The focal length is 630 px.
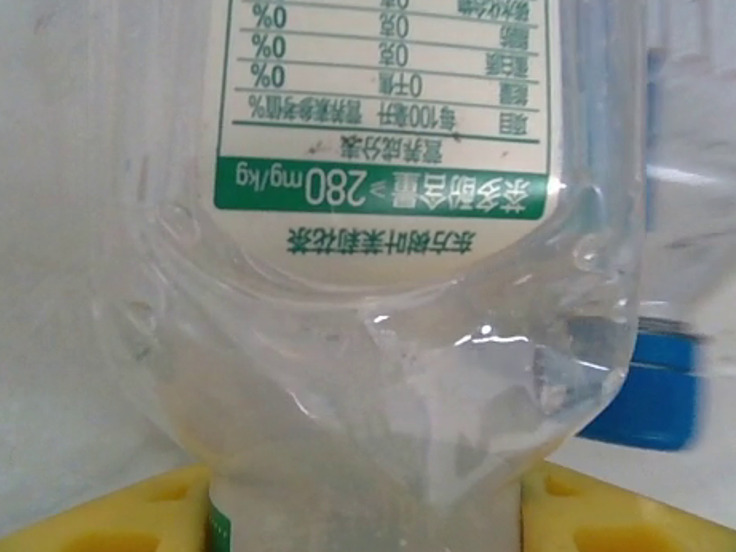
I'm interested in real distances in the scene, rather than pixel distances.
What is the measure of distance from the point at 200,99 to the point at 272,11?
1.2cm

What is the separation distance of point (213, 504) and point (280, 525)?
0.011 m

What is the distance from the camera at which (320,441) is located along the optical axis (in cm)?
6.8

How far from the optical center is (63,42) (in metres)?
0.142

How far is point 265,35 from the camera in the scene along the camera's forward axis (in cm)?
6.7

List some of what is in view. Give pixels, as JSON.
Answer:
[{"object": "clear bottle", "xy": [382, 276]}]

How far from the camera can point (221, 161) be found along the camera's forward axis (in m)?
0.068

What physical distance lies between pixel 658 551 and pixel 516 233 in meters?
0.039

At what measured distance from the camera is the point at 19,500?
129 millimetres

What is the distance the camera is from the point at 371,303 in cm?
7.0

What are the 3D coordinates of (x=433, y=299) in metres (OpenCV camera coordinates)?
(0.007, 0.003, 0.071)

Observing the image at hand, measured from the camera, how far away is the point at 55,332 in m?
0.135

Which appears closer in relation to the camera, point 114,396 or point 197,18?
point 197,18

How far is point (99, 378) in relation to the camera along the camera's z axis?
0.444ft

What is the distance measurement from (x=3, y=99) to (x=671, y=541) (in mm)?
151

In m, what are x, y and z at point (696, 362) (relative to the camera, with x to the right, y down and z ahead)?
(0.062, 0.016, 0.119)

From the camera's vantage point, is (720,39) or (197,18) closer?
(197,18)
